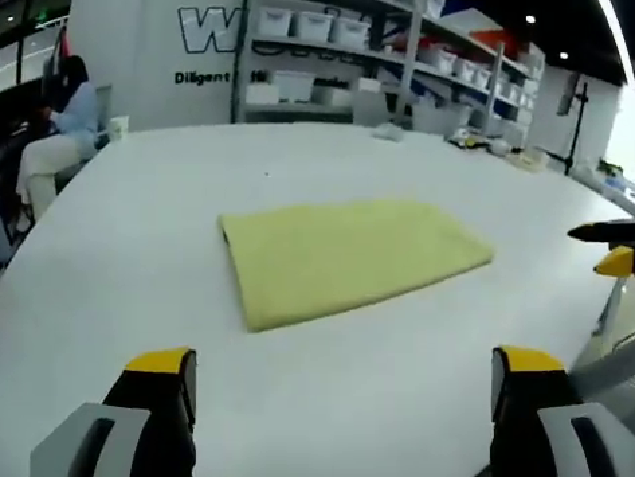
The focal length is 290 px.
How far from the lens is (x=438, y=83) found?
3.170 meters

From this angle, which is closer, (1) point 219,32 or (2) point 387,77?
(1) point 219,32

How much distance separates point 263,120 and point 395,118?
1.255m

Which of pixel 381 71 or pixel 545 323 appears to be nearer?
pixel 545 323

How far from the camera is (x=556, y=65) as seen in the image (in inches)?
128.88

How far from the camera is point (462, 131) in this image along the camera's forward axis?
4.072 feet

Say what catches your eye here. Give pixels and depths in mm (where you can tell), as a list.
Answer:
- white worktop [105, 305]: 237 mm
- seated person [55, 129]

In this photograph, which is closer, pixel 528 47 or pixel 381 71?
pixel 381 71

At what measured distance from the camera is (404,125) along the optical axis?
2.523 metres

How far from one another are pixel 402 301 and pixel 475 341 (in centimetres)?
9.6

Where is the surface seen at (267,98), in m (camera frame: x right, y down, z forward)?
(-0.406, -1.086, 2.025)

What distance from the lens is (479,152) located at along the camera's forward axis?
1231 millimetres

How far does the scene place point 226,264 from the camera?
12.92 inches

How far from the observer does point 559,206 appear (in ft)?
2.309

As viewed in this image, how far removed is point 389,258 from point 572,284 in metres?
0.348

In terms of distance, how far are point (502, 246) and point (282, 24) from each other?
2201 millimetres

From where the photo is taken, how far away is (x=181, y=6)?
5.554ft

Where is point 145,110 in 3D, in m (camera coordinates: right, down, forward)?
(-1.601, -1.128, 2.073)
